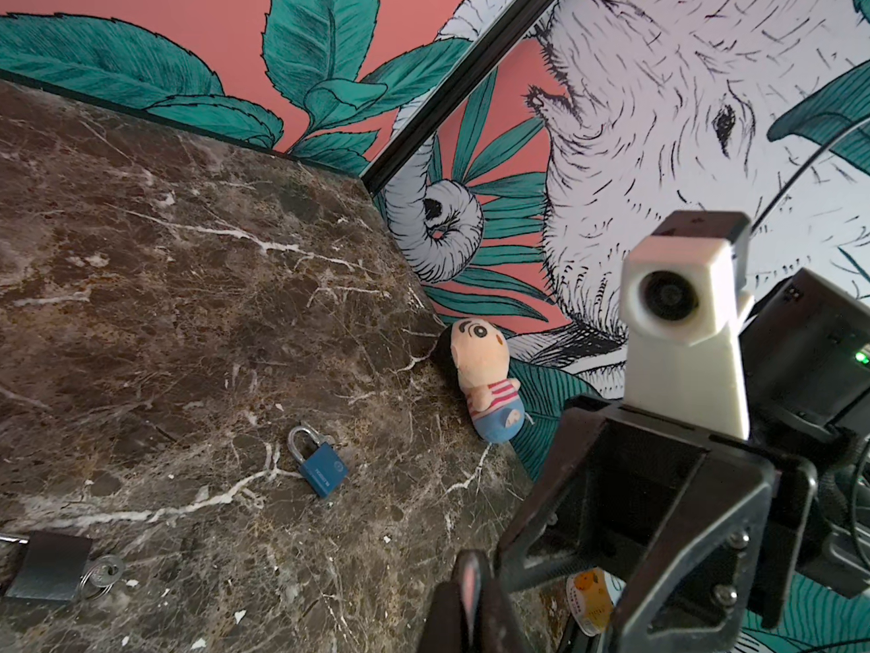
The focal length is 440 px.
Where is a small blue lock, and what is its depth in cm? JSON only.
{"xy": [324, 469], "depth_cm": 40.1}
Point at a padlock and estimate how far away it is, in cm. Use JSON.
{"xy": [56, 568], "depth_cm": 24.1}
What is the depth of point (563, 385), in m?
0.74
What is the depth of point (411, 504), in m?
0.48
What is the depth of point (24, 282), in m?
0.31
